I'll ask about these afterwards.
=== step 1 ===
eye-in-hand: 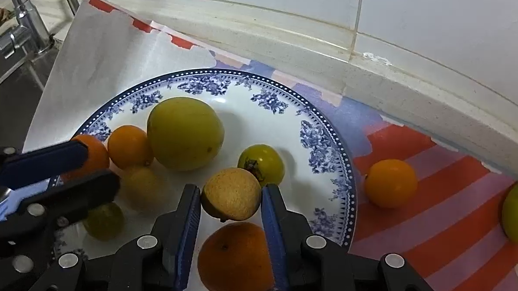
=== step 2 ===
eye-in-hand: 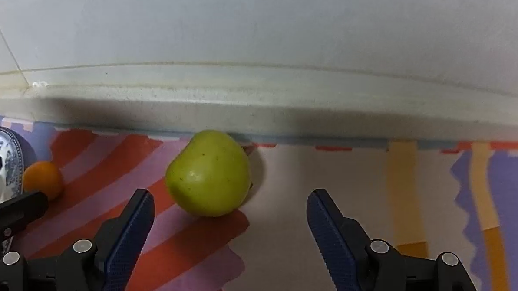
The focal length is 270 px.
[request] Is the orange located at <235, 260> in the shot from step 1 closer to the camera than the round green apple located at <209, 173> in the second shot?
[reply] Yes
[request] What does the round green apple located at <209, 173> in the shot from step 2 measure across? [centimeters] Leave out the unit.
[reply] 4
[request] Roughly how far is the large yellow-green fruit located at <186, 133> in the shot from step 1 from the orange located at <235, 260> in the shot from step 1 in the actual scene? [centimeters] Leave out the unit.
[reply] 8
